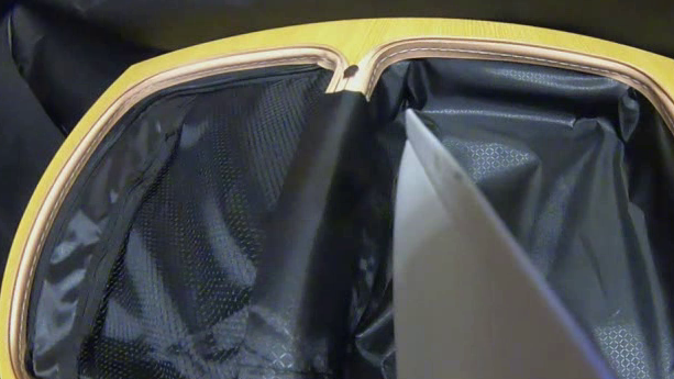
Is the spot at pixel (459, 17) or is the spot at pixel (317, 361) the farther one from the camera? Use a full sentence.
Of the spot at pixel (459, 17) and the spot at pixel (317, 361), the camera is farther from the spot at pixel (459, 17).
Is the spot at pixel (322, 267) or is the spot at pixel (612, 246) the farther one from the camera? Use a full sentence.
Of the spot at pixel (322, 267) and the spot at pixel (612, 246), the camera is farther from the spot at pixel (612, 246).
Is the spot at pixel (443, 8) or is the black fabric divider at (317, 235) the farther one from the camera? Use a full sentence.
Of the spot at pixel (443, 8) and the black fabric divider at (317, 235), the camera is farther from the spot at pixel (443, 8).
Does the spot at pixel (663, 208) fall at a range of less than 97 millimetres from the camera?
No.
